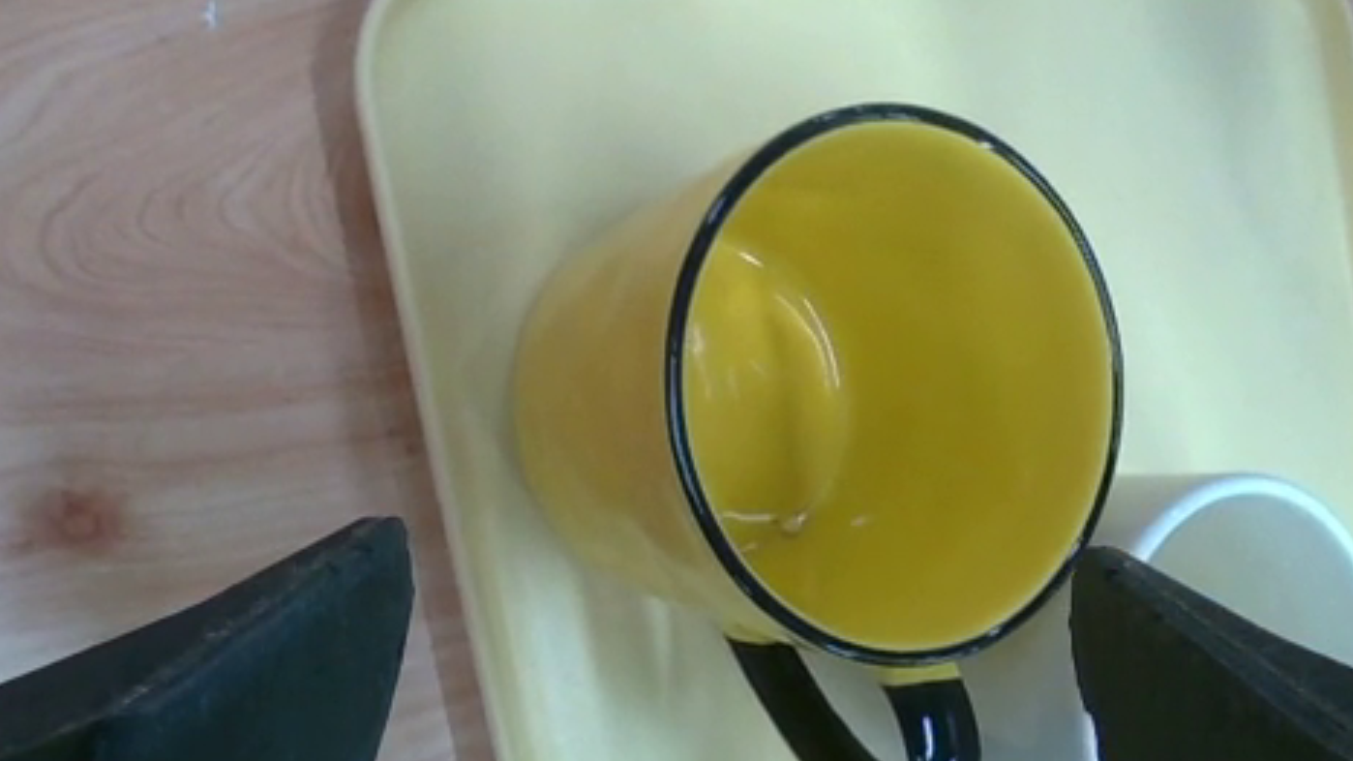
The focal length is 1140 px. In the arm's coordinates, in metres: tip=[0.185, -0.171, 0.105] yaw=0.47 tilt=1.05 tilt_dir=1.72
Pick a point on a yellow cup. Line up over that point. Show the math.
Yellow cup: at (875, 387)
Where the gripper would land: (696, 557)
Error right in the picture ≈ 0.070 m
Error up in the picture ≈ 0.035 m
Picture right, in the arm's axes = (cos(yaw), sin(yaw)) = (cos(0.47), sin(0.47)) = (0.892, 0.453)
Picture up, in the arm's axes = (-sin(yaw), cos(yaw)) = (-0.453, 0.892)
Move = error right × picture right + error up × picture up = 0.070 × (0.892, 0.453) + 0.035 × (-0.453, 0.892) = (0.047, 0.063) m
Goal = tip + move = (0.185, -0.171) + (0.047, 0.063) = (0.232, -0.108) m
Distance to move = √(0.047² + 0.063²) = 0.079 m
Already lined up (within 0.02 m)? 0.079 ≥ 0.02, so no
